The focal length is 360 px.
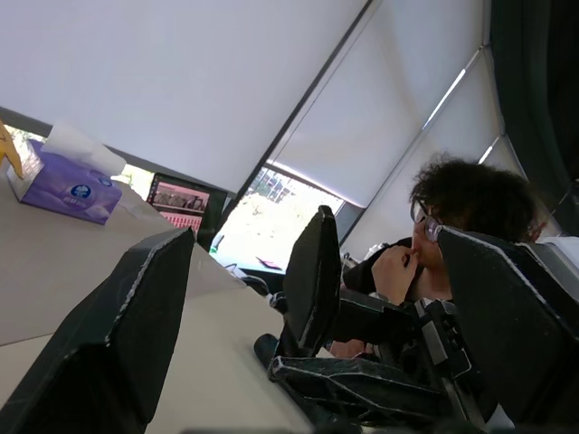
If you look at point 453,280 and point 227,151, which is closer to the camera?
point 453,280

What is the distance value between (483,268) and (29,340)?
337mm

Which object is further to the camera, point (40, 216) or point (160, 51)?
point (160, 51)

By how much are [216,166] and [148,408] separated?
111.0 centimetres

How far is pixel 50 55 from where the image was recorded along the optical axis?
634mm

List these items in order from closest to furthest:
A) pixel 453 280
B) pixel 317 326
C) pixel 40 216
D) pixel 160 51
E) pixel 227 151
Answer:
pixel 453 280, pixel 317 326, pixel 40 216, pixel 160 51, pixel 227 151

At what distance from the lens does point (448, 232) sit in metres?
0.101

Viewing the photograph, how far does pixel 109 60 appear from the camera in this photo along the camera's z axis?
732mm

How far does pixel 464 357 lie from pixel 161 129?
92.3cm

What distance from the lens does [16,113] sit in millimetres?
637

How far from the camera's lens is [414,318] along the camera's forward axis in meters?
0.175

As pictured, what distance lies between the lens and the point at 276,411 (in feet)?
1.277

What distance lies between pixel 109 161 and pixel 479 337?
1.850ft

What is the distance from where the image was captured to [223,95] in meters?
1.018

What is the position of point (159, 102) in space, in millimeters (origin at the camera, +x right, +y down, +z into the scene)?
(-322, -280, 878)

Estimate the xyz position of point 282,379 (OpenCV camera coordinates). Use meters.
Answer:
(-0.002, 0.052, 0.112)

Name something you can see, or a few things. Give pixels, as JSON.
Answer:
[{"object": "person", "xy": [466, 212]}]

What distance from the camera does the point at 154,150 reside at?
0.932 meters
